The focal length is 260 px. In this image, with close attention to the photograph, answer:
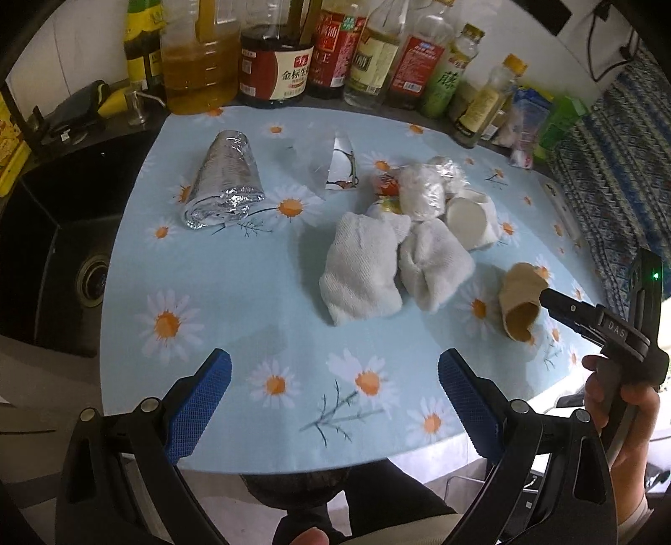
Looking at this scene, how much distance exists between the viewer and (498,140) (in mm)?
404

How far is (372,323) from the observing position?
22.1 centimetres

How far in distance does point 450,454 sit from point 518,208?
4.024ft

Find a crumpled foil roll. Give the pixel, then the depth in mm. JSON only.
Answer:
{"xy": [226, 180], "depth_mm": 178}

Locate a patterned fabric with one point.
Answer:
(607, 188)

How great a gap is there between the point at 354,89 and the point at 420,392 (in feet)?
1.30

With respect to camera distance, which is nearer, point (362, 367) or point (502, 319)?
point (362, 367)

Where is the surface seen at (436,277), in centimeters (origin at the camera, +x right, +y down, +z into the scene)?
(7.5, -0.2, 18.6)

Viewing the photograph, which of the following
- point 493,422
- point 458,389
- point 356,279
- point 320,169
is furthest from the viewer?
point 320,169

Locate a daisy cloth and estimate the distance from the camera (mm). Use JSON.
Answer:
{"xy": [235, 293], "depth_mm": 203}

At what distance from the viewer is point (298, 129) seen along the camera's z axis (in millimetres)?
290

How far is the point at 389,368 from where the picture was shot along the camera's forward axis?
0.21 m

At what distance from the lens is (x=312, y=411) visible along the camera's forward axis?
7.23 inches

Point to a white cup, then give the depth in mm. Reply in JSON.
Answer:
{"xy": [466, 224], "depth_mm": 235}

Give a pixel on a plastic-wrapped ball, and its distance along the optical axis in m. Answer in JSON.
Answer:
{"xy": [421, 193], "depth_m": 0.207}

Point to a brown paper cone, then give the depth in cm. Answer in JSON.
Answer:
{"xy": [520, 302], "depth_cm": 21.0}

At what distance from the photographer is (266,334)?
0.20m

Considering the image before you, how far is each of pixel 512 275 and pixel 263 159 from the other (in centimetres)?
31.5

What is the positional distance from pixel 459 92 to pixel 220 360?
20.21 inches

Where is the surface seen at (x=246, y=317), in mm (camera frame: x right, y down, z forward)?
(-73, 30, 199)

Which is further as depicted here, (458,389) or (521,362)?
(521,362)

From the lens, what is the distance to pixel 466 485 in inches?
36.66

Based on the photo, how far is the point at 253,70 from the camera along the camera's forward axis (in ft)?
0.78
